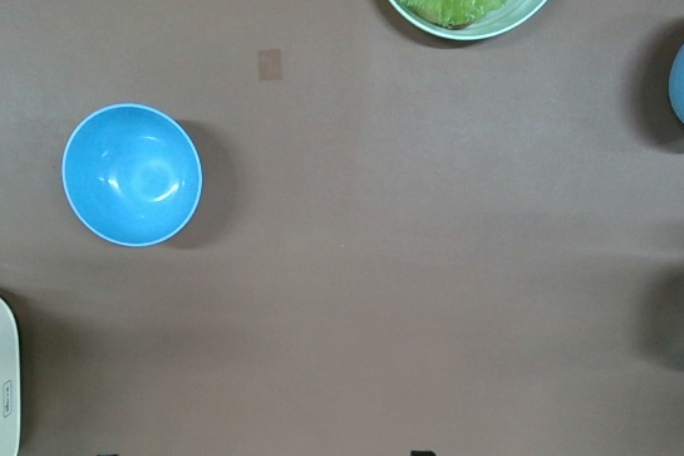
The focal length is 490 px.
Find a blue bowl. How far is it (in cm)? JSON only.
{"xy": [132, 162], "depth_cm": 50.0}
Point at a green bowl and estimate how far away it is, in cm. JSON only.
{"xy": [513, 15], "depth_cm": 46.8}
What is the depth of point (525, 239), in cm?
53.0
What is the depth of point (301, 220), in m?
0.53
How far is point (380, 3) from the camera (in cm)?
48.2
